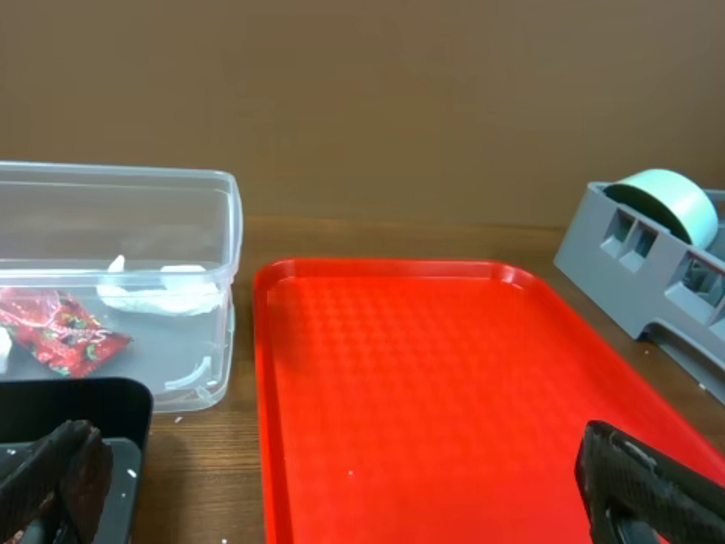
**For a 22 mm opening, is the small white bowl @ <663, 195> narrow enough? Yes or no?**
no

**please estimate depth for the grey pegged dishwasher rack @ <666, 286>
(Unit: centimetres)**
43.1 cm

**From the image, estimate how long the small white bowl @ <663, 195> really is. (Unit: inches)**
3.7 in

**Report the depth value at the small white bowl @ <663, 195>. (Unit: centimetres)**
46.3 cm

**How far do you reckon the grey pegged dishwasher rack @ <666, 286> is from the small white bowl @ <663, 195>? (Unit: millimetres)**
94 mm

